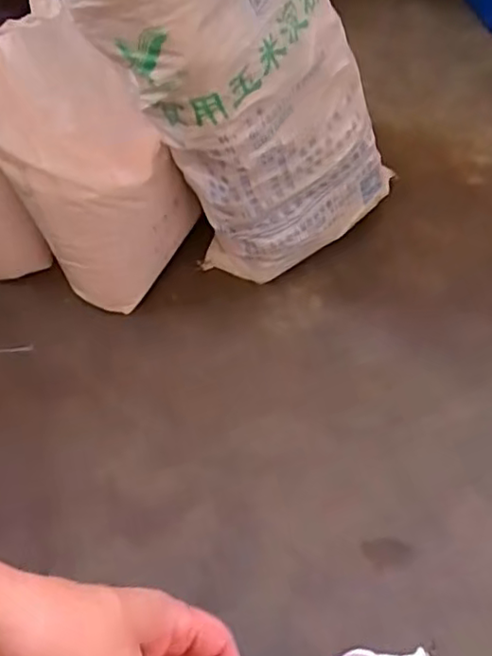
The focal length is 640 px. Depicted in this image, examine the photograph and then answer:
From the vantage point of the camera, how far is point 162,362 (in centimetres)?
135.4

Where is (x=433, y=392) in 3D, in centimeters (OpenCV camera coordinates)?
(36.3, 12.1, 128.1)

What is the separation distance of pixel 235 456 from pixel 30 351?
50.5 cm

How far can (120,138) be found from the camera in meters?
1.093

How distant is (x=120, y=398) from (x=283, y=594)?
1.552ft

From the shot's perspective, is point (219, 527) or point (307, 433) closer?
point (219, 527)

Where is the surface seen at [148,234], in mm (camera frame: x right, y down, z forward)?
(-193, -185, 1238)

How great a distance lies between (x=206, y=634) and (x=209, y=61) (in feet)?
2.495

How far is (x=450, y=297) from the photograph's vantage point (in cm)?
140.5

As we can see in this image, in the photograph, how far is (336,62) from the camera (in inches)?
42.79

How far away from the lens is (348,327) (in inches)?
52.76

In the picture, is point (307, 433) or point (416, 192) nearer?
point (307, 433)

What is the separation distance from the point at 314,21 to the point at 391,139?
2.054 feet

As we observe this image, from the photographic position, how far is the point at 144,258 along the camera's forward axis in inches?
50.28

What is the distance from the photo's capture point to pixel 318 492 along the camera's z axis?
1181 millimetres

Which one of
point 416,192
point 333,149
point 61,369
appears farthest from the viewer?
point 416,192

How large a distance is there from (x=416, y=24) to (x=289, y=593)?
152.8cm

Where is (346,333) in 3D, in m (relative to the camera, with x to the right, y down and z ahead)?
(0.207, 0.009, 1.338)

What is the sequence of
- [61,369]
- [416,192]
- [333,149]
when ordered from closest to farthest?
[333,149], [61,369], [416,192]

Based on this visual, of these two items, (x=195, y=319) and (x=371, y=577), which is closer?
(x=371, y=577)

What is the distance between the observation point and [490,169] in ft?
5.250

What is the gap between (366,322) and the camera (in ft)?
4.398

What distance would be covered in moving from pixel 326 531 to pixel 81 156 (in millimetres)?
774
